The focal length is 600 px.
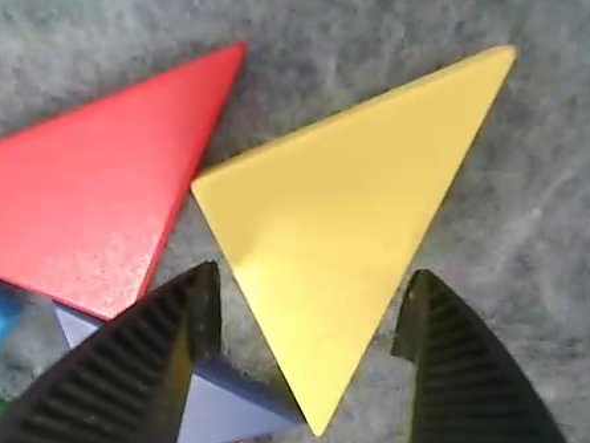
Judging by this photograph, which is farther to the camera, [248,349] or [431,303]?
[248,349]

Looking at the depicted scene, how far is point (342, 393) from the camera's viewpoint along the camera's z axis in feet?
0.474

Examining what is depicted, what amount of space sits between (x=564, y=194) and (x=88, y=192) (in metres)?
0.101

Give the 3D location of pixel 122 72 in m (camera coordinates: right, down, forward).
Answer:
(-0.037, -0.032, 0.126)

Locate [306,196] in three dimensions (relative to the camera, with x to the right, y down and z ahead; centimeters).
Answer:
(0.3, -0.5, 12.8)

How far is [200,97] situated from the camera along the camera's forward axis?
0.393 ft

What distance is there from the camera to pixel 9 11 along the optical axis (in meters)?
0.122

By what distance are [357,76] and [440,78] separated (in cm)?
1.7

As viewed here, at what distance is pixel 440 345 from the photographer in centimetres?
10.5

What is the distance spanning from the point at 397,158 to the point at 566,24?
41 mm

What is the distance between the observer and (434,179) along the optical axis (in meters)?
0.126

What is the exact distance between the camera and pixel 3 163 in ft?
0.407

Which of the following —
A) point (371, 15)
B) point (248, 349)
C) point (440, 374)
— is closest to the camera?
point (440, 374)

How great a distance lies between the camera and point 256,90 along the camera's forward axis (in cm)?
12.7

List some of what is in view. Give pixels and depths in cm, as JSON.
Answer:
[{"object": "red triangle", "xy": [82, 191], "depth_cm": 12.6}, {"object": "yellow triangle", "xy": [346, 216], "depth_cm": 12.9}]

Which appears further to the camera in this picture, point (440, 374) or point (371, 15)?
point (371, 15)

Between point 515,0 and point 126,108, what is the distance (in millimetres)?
80

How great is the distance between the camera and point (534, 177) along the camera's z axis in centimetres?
13.1
